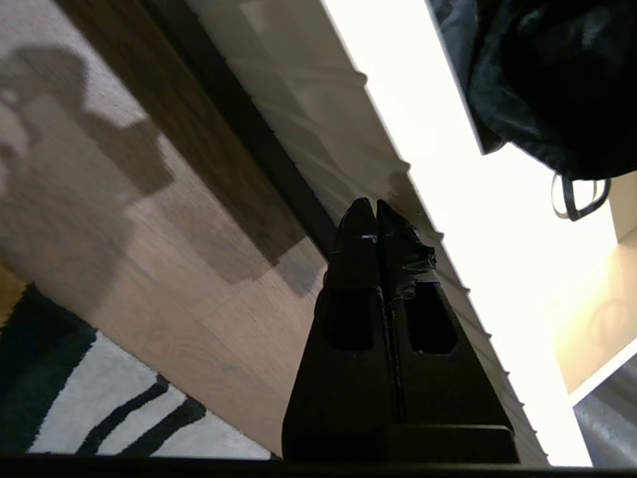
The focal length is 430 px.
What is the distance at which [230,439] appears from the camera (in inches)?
25.66

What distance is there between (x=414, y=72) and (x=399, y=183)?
2.9 cm

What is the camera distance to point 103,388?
546 mm

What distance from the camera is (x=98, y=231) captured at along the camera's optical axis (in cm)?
47.7

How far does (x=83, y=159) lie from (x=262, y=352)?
1.111ft

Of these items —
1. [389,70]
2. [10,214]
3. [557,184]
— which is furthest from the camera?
[10,214]

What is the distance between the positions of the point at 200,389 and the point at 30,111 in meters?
0.40

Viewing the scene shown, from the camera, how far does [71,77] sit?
1.367 feet

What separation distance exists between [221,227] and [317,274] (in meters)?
0.15

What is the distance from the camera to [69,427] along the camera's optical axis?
0.55 metres

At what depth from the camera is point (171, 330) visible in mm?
553

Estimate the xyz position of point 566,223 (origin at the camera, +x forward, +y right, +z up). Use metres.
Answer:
(0.295, 0.175, 0.011)

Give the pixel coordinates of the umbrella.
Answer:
(571,79)

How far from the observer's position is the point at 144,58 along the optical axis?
432 mm

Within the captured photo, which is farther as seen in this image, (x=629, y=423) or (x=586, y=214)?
(x=629, y=423)

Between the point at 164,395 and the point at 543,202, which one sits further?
the point at 164,395

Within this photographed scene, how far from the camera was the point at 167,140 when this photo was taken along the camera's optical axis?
468 mm

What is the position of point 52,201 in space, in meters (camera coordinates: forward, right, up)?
(0.450, -0.273, 0.038)
